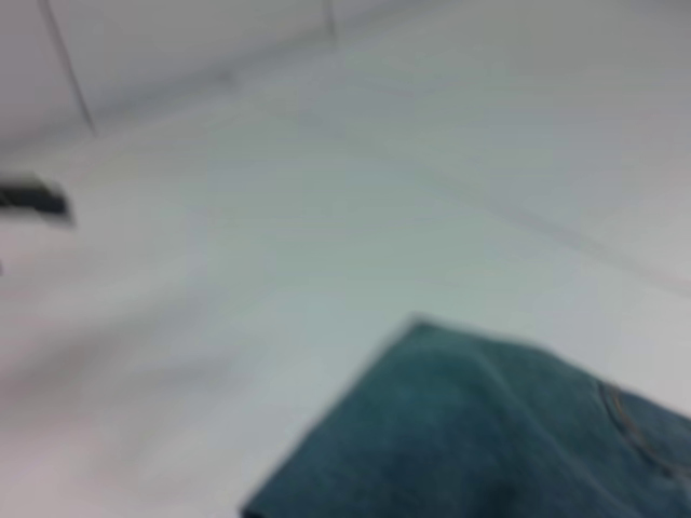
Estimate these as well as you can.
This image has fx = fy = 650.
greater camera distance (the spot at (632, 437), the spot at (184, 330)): spot at (184, 330)
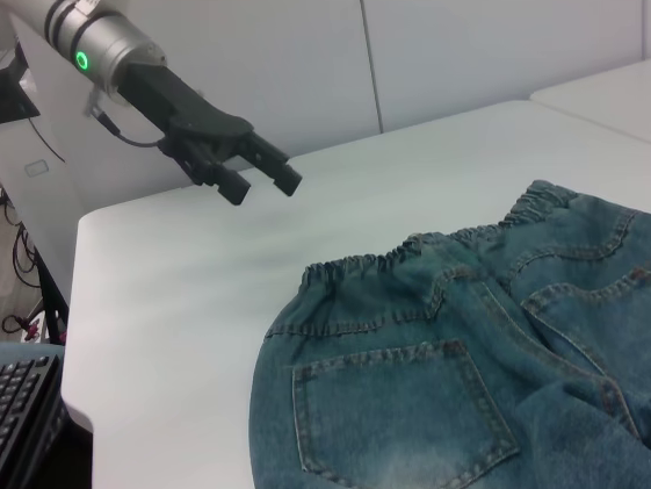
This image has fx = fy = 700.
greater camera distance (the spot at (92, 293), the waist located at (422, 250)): spot at (92, 293)
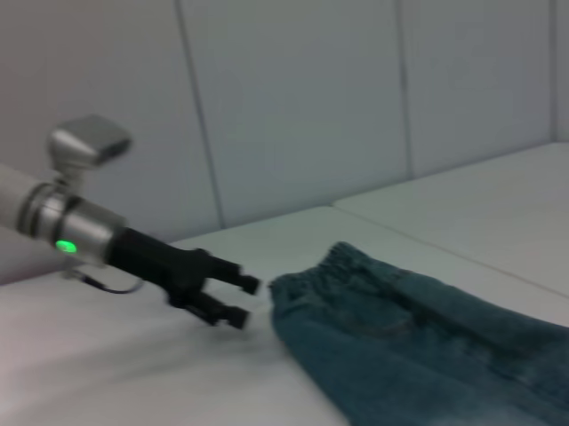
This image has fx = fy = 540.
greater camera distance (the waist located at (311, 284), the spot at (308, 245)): spot at (308, 245)
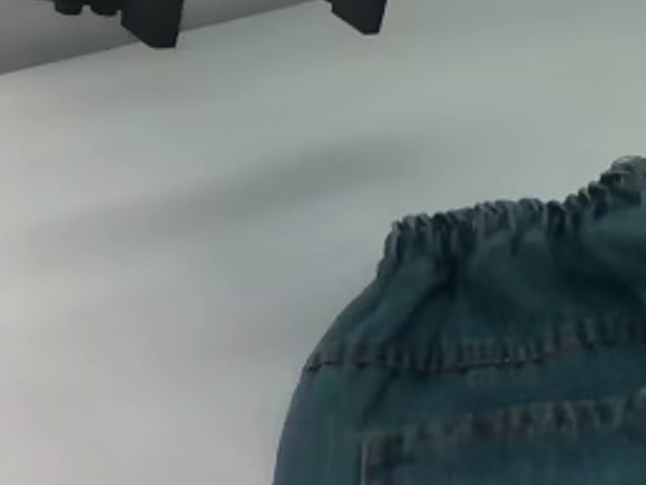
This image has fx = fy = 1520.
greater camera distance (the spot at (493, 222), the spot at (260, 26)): spot at (260, 26)
